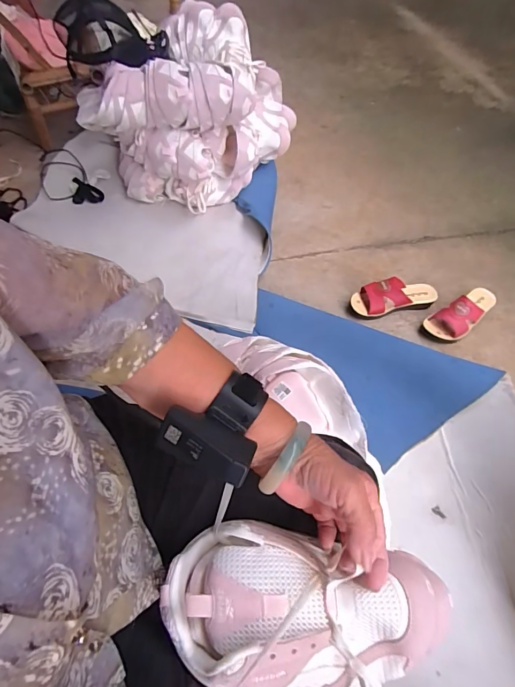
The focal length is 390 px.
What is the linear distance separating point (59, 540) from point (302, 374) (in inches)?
18.64

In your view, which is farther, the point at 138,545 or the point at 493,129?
the point at 493,129

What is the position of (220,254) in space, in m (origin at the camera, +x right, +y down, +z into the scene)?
(-0.114, -0.253, 1.102)

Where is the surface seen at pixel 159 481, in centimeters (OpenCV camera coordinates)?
(-9.9, 13.6, 37.9)

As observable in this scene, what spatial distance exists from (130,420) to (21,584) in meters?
0.23

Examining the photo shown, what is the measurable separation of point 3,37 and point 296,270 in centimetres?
111.3

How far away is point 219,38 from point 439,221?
0.81m

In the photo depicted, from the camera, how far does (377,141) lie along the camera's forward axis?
1492mm

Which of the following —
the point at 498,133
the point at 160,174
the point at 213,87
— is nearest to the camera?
the point at 213,87

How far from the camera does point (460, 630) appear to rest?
0.67m

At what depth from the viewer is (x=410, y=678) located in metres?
0.64

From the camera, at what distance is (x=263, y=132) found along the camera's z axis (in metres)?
1.14

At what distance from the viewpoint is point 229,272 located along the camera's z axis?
3.492 ft

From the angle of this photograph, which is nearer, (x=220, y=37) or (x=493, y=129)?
(x=220, y=37)

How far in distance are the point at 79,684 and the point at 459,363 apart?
840mm

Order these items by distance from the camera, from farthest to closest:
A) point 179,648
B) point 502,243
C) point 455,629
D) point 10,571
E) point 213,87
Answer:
point 502,243
point 213,87
point 455,629
point 179,648
point 10,571

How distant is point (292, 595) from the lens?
1.035 feet

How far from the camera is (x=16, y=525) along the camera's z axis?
194 millimetres

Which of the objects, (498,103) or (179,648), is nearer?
(179,648)

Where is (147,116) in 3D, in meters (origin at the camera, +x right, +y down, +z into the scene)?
(-0.288, -0.581, 0.982)

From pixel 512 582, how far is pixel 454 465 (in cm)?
21.4

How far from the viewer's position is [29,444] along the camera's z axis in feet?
0.70

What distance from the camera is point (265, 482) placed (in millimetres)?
315
